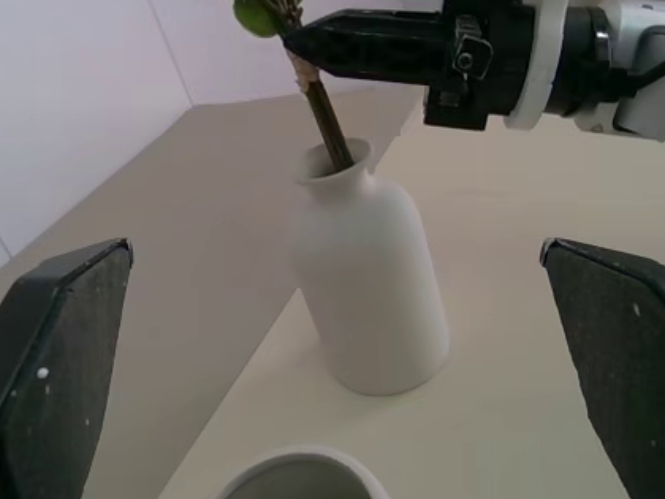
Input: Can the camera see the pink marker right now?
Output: no
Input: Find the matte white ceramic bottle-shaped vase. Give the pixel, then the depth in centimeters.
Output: x=371, y=290, 34.2 cm
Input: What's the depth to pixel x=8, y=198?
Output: 68.2 cm
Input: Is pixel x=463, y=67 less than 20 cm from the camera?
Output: no
